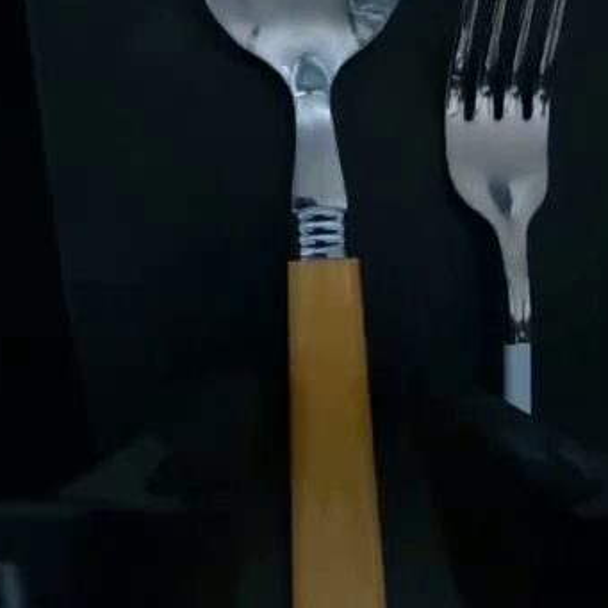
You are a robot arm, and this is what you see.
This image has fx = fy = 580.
How far am I from the spoon at (330,377), measured at the fingertips?
0.9 centimetres
What distance lies between the fork at (512,179) and the tips of the gripper?
1) 5.5 centimetres 2) 2.7 centimetres
1
